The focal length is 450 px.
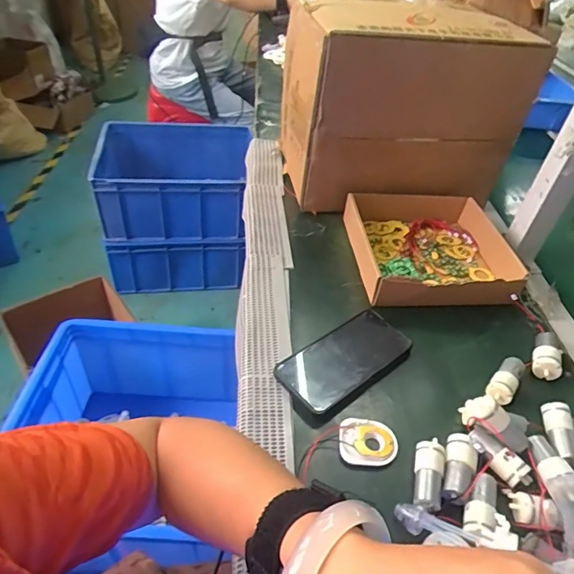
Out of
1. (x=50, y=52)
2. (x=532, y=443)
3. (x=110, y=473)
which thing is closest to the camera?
(x=110, y=473)

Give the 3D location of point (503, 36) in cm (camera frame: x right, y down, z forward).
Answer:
(31.1, -36.1, 65.3)

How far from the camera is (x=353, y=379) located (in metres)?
0.503

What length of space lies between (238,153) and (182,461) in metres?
1.439

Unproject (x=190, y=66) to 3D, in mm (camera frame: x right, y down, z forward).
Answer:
(-344, -782, 1613)

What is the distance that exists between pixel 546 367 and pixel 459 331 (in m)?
0.107

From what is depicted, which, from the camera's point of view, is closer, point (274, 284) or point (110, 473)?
point (110, 473)

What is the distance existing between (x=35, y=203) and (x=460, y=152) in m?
1.743

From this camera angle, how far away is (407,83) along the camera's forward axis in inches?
24.59

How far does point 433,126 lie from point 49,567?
2.236 ft

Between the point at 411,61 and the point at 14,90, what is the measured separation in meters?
2.164

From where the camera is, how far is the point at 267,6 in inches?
58.27

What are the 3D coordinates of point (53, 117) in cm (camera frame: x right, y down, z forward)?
(-108.4, -79.0, 211.2)

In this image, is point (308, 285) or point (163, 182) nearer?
point (308, 285)

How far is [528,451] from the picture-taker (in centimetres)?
44.7

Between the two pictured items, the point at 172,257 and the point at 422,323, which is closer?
the point at 422,323

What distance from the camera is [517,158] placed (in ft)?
3.531

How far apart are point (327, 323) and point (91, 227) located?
1.432m

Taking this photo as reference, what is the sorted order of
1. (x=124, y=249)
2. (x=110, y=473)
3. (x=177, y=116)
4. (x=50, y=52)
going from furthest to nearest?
(x=50, y=52) > (x=177, y=116) > (x=124, y=249) > (x=110, y=473)

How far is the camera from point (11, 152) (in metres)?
1.916

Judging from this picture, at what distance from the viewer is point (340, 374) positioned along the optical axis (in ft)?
1.660

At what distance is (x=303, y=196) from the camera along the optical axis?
2.382 ft

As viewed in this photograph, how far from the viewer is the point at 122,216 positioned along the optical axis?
4.558 ft
